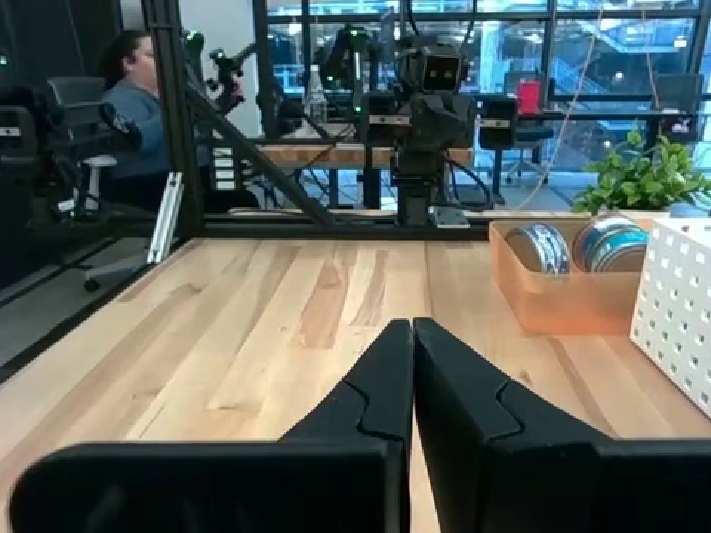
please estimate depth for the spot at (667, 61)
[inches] 168.6 in, roughly.
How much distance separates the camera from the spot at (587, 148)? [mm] Close to 4519 mm.
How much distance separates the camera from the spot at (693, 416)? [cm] I'd estimate 35.1 cm.
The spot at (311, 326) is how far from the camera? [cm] Close to 50.1 cm.
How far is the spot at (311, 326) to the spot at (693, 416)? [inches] I'd say 13.4 in.
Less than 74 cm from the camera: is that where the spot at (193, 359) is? Yes.
